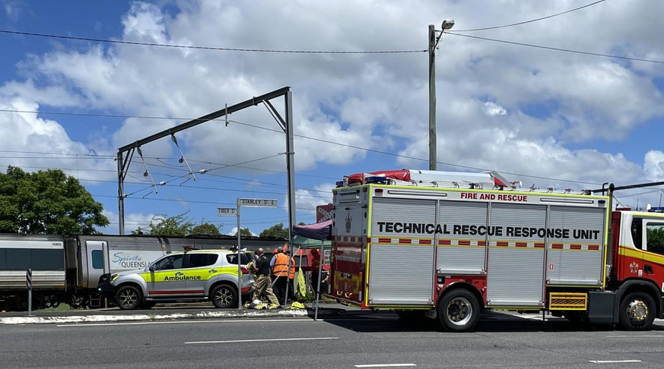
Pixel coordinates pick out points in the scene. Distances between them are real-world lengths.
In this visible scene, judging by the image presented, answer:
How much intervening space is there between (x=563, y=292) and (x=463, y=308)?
6.97 ft

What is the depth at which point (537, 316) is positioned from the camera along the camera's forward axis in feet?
57.7

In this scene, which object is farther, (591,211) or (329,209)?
(329,209)

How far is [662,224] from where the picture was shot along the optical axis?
1450cm

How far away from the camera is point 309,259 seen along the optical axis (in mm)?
26938

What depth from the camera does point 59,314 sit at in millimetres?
15688

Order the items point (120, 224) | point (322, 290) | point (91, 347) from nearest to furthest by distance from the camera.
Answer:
point (91, 347) → point (322, 290) → point (120, 224)

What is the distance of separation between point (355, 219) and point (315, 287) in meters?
8.48

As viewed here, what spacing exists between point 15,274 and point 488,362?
61.8 ft

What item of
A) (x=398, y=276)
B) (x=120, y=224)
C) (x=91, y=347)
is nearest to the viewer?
(x=91, y=347)

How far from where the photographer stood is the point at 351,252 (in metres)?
13.9

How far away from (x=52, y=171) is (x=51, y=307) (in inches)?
1182

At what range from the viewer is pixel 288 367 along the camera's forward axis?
930cm

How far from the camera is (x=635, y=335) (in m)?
13.8

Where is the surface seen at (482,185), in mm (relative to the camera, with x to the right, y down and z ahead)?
(2903, 19, 13844)

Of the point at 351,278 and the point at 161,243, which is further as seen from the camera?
the point at 161,243

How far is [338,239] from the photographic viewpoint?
577 inches

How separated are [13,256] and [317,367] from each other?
18.2 m

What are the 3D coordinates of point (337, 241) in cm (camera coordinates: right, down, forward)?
(11, 116, 1467)

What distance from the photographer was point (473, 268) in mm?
13453

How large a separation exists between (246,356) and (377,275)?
3643mm

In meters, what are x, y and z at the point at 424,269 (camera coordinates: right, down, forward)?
(1.71, 1.58, 13.25)

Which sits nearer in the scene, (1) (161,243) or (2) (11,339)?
(2) (11,339)
